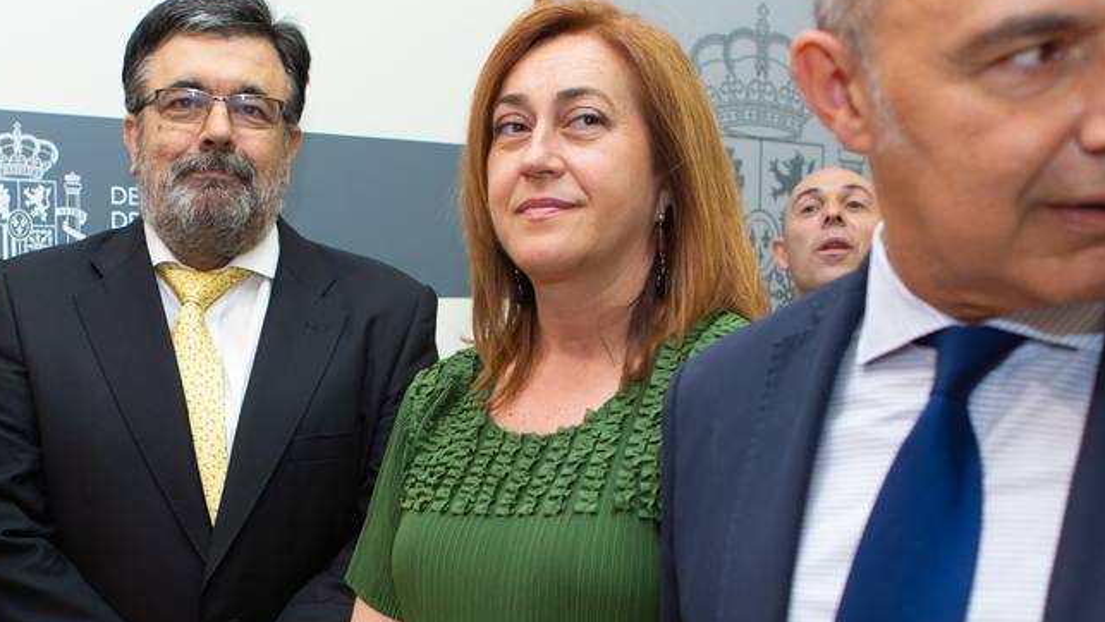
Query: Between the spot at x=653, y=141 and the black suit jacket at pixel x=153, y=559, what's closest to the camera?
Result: spot at x=653, y=141
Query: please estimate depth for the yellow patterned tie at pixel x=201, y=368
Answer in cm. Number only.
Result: 182
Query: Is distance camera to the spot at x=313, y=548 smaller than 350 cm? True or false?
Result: true
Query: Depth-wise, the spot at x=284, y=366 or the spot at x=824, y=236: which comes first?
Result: spot at x=284, y=366
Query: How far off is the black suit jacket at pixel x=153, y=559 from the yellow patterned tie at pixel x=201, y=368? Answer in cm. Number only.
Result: 19
